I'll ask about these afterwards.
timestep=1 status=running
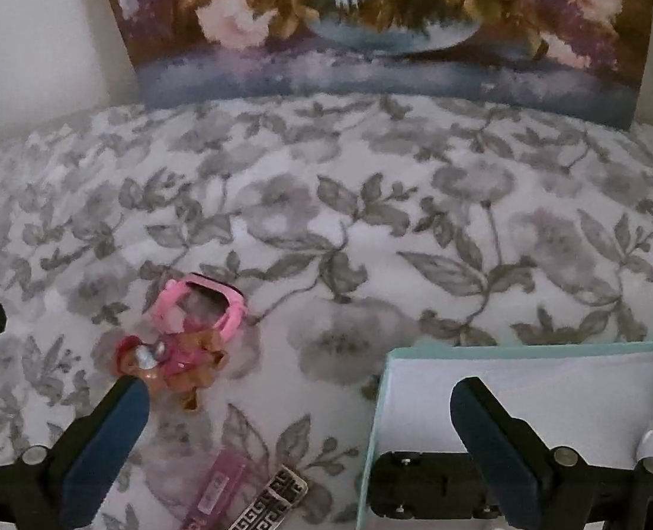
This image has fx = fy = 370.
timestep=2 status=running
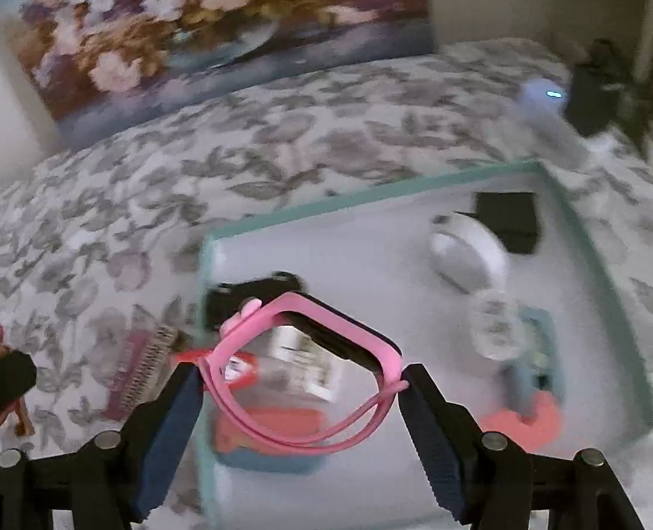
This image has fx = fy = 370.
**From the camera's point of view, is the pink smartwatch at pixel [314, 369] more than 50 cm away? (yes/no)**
No.

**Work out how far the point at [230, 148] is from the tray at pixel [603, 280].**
38.5 cm.

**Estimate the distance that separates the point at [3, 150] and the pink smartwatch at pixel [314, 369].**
78.9 cm.

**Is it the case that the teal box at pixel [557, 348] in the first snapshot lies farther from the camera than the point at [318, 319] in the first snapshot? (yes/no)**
No.

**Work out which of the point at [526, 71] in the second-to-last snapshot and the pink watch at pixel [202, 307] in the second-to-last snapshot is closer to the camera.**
The pink watch at pixel [202, 307] in the second-to-last snapshot.

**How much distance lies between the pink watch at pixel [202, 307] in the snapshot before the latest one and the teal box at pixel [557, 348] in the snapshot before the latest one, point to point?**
22.7 cm.

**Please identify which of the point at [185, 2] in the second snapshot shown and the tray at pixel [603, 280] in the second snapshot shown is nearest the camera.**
The tray at pixel [603, 280] in the second snapshot shown.

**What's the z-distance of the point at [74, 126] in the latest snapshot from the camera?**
45.8 cm.

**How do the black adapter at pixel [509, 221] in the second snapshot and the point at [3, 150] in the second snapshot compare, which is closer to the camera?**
The black adapter at pixel [509, 221] in the second snapshot.

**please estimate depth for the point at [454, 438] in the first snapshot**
17.5 cm.

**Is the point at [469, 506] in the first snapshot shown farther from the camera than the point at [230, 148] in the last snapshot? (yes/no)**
No.

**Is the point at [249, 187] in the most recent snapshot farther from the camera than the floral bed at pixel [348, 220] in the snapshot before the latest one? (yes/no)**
Yes.

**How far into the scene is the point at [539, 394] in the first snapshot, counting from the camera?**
17.9 cm.

